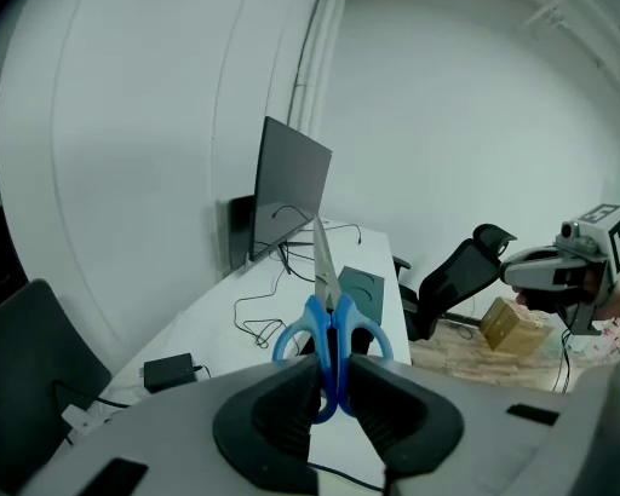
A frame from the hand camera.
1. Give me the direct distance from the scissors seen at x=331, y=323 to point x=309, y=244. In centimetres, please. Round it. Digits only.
82
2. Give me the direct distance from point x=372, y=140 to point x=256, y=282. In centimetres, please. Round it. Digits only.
121
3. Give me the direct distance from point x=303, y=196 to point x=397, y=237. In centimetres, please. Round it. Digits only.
98
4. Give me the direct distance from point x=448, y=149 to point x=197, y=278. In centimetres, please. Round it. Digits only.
166
